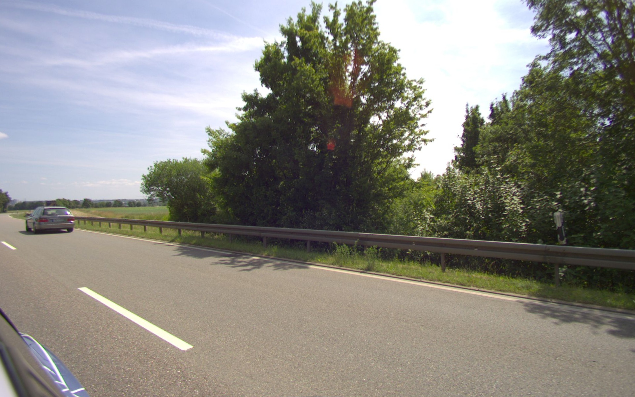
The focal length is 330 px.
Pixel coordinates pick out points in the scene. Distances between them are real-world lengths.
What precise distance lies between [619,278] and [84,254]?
45.0ft

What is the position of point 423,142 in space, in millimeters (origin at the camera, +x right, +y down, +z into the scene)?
(4355, -2097, 12961)

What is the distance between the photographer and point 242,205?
16.2 m

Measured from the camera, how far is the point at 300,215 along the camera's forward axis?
43.4 ft

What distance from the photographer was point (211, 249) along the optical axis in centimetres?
1107

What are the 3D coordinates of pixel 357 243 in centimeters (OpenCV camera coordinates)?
(114, 115, 850)

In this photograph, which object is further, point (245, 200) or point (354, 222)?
point (245, 200)

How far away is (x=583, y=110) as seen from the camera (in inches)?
337

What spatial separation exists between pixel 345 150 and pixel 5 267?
10.4 metres

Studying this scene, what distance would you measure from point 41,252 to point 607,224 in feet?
51.3

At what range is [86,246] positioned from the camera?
1229 centimetres

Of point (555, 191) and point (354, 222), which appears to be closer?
point (555, 191)

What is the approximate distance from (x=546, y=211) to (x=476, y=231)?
1861 millimetres

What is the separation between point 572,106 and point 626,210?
2929 mm

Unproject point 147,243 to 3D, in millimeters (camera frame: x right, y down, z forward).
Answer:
(-6570, 1793, 13102)

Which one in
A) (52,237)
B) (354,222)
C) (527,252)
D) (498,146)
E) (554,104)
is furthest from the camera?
(498,146)

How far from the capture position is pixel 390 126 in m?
11.4

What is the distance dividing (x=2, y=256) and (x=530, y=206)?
14909 mm

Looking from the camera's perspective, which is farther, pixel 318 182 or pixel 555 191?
pixel 318 182

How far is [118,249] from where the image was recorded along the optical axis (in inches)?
448

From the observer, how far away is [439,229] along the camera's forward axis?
9565 millimetres

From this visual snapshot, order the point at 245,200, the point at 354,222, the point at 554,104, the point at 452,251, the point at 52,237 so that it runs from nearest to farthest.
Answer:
the point at 452,251 < the point at 554,104 < the point at 354,222 < the point at 245,200 < the point at 52,237

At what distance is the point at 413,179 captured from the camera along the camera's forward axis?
36.4ft
